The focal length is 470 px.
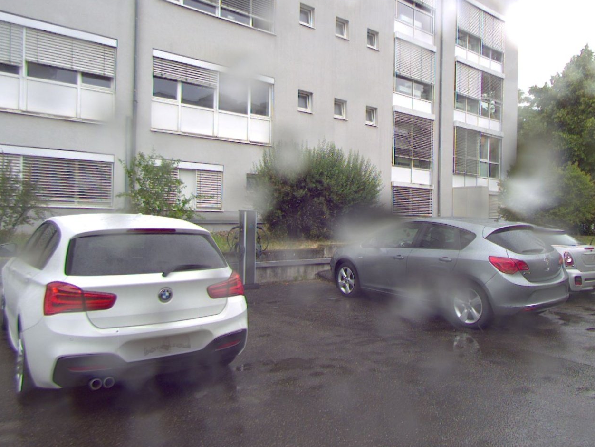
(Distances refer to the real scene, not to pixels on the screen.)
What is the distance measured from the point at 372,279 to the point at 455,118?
1677 cm

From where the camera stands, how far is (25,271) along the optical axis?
4.01 m

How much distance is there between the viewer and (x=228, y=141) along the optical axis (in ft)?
50.6

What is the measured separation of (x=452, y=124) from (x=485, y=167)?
6.10 metres

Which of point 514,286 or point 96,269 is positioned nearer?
point 96,269

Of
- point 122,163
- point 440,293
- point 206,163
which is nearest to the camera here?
point 440,293

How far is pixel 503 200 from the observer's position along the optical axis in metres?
20.4

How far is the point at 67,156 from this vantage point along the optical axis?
42.4ft

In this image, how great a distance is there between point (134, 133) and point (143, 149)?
0.51 metres

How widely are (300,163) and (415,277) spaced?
17.9 ft

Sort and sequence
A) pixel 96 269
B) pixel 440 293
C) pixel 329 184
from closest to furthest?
1. pixel 96 269
2. pixel 440 293
3. pixel 329 184

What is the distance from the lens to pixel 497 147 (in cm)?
2498

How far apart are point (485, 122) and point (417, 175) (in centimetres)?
642

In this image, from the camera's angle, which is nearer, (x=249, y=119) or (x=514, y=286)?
(x=514, y=286)

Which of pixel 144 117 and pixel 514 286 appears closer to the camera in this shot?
pixel 514 286

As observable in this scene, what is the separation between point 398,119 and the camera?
67.2ft

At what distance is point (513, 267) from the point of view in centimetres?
598

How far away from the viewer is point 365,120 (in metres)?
19.0

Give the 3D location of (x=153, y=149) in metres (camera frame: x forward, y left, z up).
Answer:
(14.04, 4.19, 2.08)

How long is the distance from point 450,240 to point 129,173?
8.29 metres

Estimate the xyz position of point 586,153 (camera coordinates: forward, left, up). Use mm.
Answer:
(30124, -19591, 4575)

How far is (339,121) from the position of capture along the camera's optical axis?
18161 mm

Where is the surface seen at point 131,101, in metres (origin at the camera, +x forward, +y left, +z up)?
(13.54, 4.64, 3.30)
